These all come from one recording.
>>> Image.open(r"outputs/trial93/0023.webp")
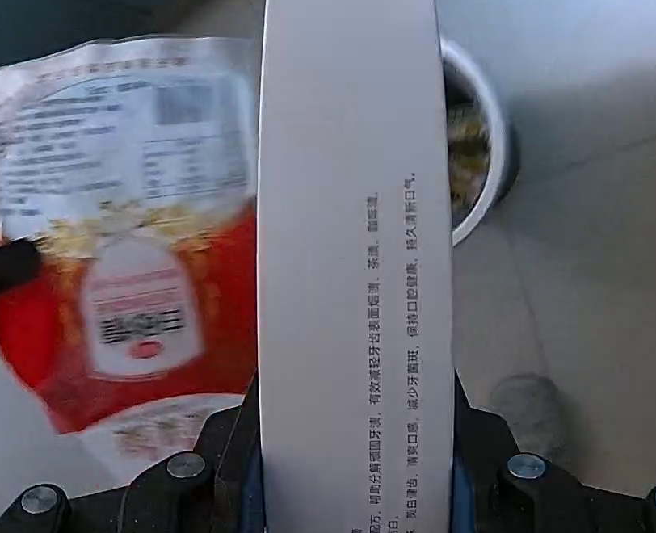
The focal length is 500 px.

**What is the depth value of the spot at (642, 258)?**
0.581 m

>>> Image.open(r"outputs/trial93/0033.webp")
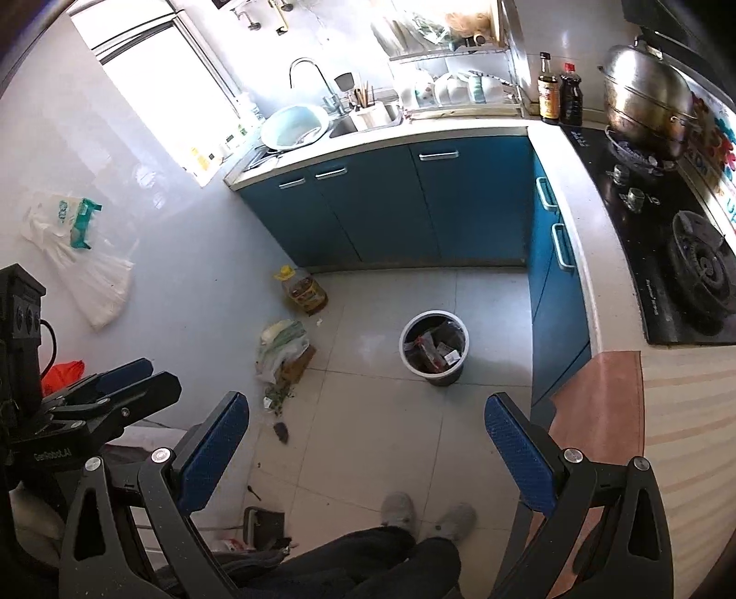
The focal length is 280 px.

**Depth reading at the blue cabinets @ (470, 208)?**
0.982 m

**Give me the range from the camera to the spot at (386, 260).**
1.410 m

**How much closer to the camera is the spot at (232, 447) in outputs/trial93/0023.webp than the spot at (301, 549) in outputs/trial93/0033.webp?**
0.852 m

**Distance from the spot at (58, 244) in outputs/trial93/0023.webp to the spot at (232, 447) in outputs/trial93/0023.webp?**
0.140 m

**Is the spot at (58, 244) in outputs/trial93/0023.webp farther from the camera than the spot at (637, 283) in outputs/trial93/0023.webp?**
Nope

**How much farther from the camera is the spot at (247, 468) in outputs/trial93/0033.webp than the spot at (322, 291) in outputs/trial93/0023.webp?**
1.111 m

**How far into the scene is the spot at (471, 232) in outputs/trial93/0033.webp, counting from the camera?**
1.101 m

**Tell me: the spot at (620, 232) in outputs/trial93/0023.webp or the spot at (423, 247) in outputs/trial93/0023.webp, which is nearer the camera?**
The spot at (423, 247) in outputs/trial93/0023.webp

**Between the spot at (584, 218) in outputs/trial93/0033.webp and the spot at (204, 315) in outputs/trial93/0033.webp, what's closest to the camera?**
The spot at (584, 218) in outputs/trial93/0033.webp

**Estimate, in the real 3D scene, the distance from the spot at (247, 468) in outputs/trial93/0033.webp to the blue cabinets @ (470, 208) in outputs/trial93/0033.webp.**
1.542 m

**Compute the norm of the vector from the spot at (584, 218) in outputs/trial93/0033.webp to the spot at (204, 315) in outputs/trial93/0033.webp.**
1.262 m

